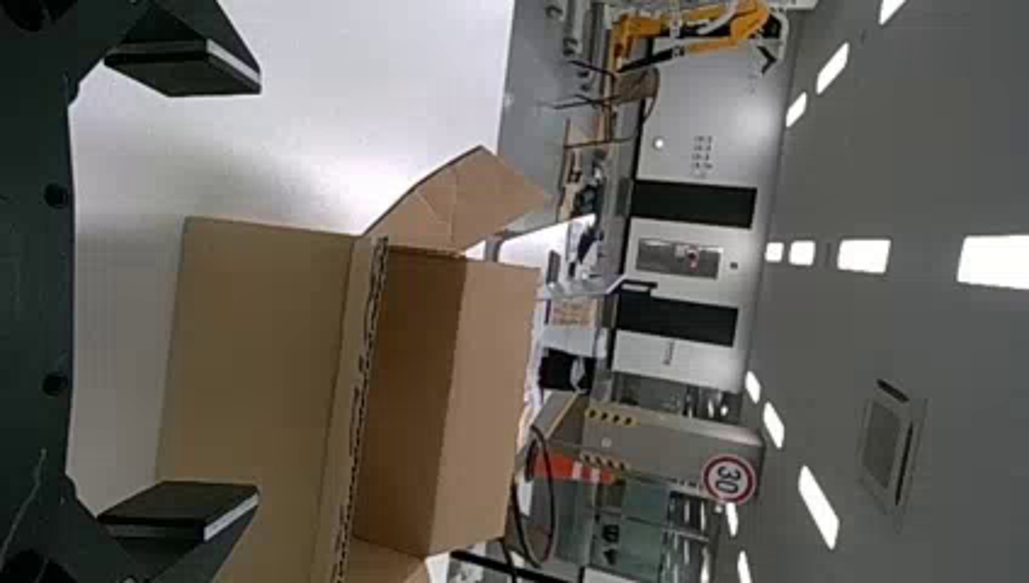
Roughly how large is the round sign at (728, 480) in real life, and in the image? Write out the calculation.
Real size ≈ 43.3 cm
Edges: (705, 480), (755, 480)
Size in the image = 755 − 705 = 50 px
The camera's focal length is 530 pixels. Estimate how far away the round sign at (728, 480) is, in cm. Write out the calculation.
Depth = focal length × real size / size in the image = 530 × 43.3 / 50 = 459.0 cm
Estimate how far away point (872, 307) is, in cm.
449.5
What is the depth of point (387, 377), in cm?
37.8
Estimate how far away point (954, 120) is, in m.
3.545
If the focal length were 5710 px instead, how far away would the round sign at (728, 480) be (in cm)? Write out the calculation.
Depth = focal length × real size / size in the image = 5710 × 43.3 / 50 = 4944.9 cm
